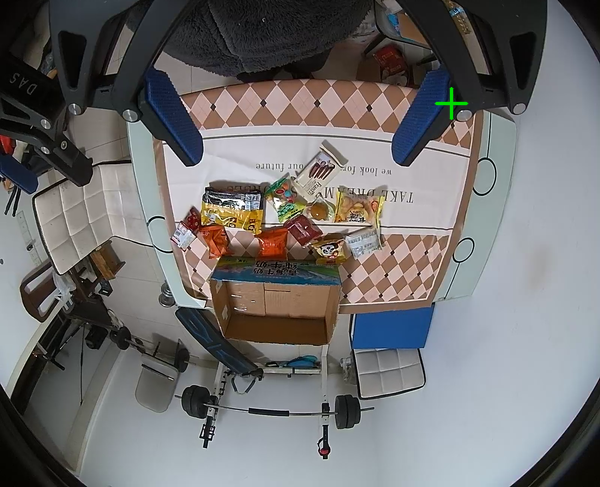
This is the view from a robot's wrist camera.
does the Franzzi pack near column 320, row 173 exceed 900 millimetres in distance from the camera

Nope.

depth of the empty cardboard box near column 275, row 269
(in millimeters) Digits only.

569

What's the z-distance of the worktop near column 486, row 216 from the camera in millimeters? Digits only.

557

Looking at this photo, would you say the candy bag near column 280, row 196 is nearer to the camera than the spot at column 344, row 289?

Yep.

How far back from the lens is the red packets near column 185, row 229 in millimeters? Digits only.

561

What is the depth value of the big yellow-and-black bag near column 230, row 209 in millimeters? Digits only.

533

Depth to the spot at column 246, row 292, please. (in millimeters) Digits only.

679

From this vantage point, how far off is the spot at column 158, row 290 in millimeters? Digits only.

1684

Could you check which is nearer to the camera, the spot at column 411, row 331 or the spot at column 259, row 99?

spot at column 259, row 99

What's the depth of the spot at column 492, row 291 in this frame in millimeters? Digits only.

581

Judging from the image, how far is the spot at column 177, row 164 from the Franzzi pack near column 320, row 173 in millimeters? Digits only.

357

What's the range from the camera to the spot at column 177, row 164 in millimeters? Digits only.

510

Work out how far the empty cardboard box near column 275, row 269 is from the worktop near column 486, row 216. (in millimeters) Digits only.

676

